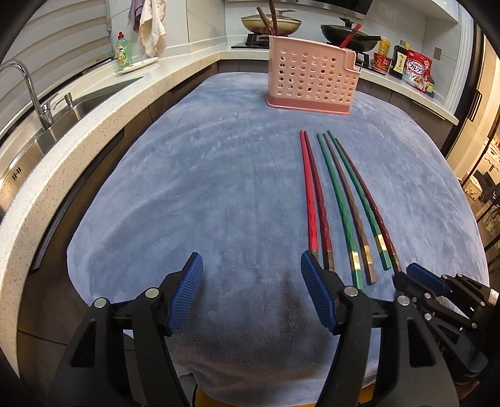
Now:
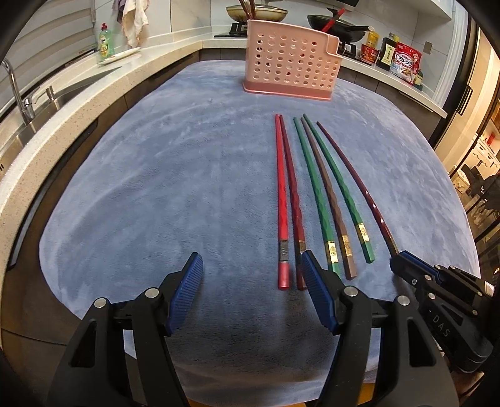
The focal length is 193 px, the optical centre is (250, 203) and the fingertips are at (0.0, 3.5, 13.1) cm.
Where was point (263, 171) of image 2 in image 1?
[293, 187]
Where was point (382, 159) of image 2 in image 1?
[399, 173]
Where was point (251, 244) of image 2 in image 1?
[285, 254]
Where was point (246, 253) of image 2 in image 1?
[281, 262]
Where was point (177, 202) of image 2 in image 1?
[215, 215]
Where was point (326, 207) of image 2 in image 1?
[349, 219]
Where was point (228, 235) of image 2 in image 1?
[264, 246]
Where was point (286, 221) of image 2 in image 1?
[315, 233]
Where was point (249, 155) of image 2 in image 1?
[279, 172]
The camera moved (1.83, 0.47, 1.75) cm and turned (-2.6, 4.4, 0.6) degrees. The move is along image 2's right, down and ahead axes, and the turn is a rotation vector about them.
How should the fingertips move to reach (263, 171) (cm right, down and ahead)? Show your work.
Same point in image 1: (293, 187)
Lens distortion: small
Corrected for the turn = (293, 187) rotated by (2.6, -4.4, -0.6) degrees = (278, 178)
Shift in x = 278 - 263 = 15 px
Pixels from centre = 278 - 250 = 28 px
Depth = (focal length * move right - pixels from centre * move ahead) / shift = (193 * 1.83 - 28 * 1.75) / 15 = (353.19 - 49) / 15 = 304.19 / 15 = 20.3 cm
Right of the camera = (x - centre x) * depth / focal length = (263 - 250) * 20.3 / 193 = 1.4 cm
Down from the camera = (y - centre y) * depth / focal length = (171 - 203) * 20.3 / 193 = -3.4 cm
Offset = (right, down, depth) - fingertips = (1.4, -3.4, 20.3) - (0.0, 3.5, 13.1) = (1.4, -6.9, 7.2) cm
Would the fingertips close on that exact spot? no
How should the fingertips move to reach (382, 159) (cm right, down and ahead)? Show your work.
Same point in image 1: (399, 173)
Lens distortion: too large to triangulate
Estimated depth ≈ 24.1 cm
Right of the camera ≈ 20.5 cm
Down from the camera ≈ -6.7 cm
Offset = (right, down, depth) - fingertips = (20.5, -6.7, 24.1) - (0.0, 3.5, 13.1) = (20.5, -10.2, 11.0) cm
Would the fingertips close on that exact spot? no
